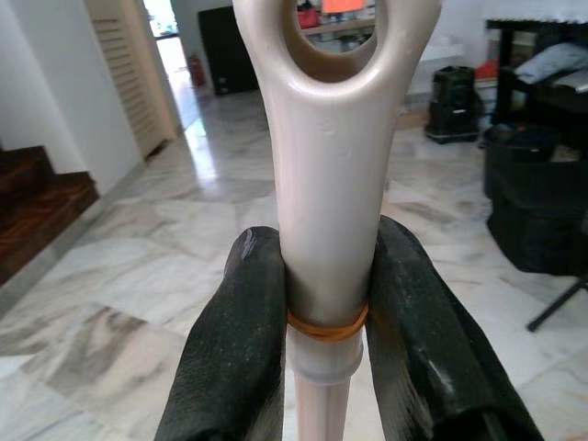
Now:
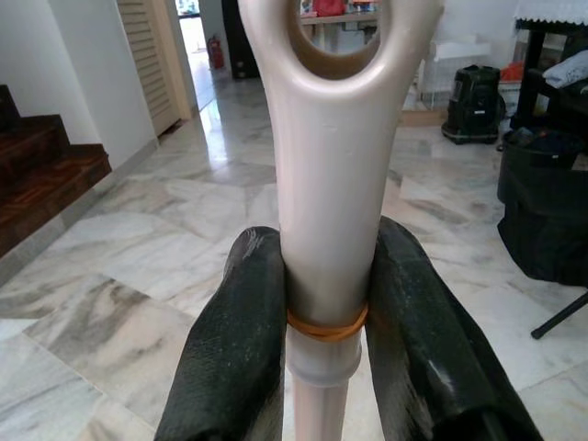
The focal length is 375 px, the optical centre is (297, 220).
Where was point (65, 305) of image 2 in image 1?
[61, 337]
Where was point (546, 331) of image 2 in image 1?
[540, 323]
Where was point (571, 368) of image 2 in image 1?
[569, 359]
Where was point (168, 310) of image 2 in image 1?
[166, 333]
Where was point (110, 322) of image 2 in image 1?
[108, 351]
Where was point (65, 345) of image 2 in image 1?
[64, 379]
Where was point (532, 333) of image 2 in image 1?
[528, 327]
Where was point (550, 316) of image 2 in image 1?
[544, 308]
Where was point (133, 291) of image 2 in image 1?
[130, 317]
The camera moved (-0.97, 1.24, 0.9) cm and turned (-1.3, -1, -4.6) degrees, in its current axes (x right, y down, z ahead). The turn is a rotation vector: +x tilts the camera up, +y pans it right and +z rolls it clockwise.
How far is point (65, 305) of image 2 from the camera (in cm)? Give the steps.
Same point in image 1: (61, 337)
Lens distortion: small
Without the rotation = (61, 337) rotated by (1.3, 1, 4.6) degrees = (63, 308)
Shift in y = 308 - 305 = 3 px, too small to triangulate
Depth ≈ 123.3 cm
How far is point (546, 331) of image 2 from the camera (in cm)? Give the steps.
Same point in image 1: (540, 323)
Lens distortion: small
Without the rotation = (540, 323) rotated by (1.3, 1, 4.6) degrees = (539, 334)
Shift in x = 539 - 546 = -7 px, too small to triangulate
Depth ≈ 93.6 cm
